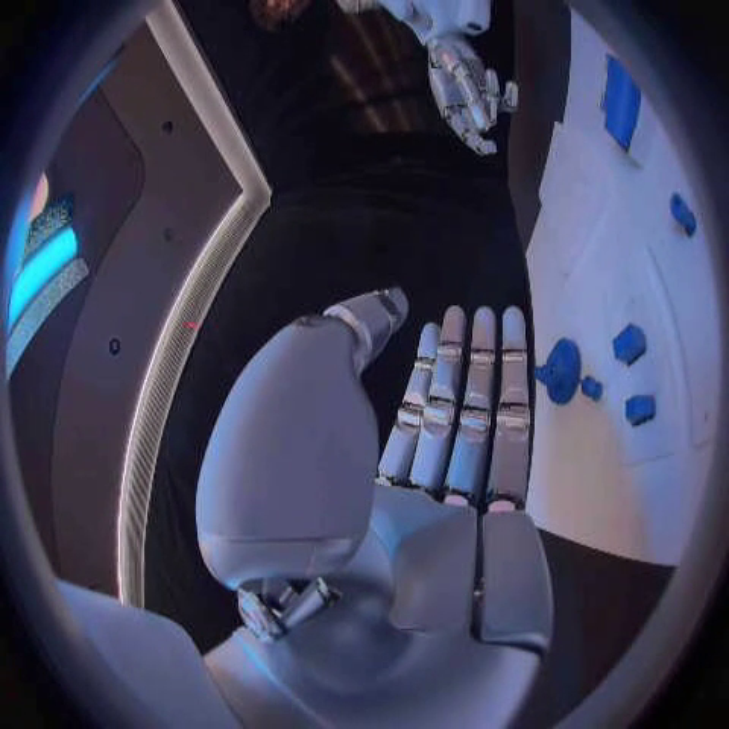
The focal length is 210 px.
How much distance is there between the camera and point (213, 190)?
93.8 centimetres

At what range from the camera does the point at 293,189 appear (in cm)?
128.0

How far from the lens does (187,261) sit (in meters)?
0.89

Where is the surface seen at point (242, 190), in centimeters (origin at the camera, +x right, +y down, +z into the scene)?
(-86.2, -97.4, 109.9)

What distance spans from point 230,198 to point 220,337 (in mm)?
804

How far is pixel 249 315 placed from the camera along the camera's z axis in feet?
3.04

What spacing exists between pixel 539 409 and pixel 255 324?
1036mm

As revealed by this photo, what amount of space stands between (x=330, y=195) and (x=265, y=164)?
0.65m

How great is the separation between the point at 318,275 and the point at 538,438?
0.89 metres

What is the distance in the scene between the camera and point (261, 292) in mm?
956

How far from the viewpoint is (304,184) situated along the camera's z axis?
48.94 inches

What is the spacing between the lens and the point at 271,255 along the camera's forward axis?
1.04 meters

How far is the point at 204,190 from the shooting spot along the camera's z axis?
2.917 ft

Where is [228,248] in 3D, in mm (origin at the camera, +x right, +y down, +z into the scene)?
(-892, -605, 1093)

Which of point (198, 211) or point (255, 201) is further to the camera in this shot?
point (255, 201)

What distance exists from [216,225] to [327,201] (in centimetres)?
73.3

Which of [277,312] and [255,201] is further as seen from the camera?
[255,201]

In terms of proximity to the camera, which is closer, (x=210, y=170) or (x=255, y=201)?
(x=210, y=170)

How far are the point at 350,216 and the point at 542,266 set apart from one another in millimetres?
958

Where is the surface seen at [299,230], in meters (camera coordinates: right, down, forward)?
(-0.373, -0.614, 1.052)

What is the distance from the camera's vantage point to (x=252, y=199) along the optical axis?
1.17 metres
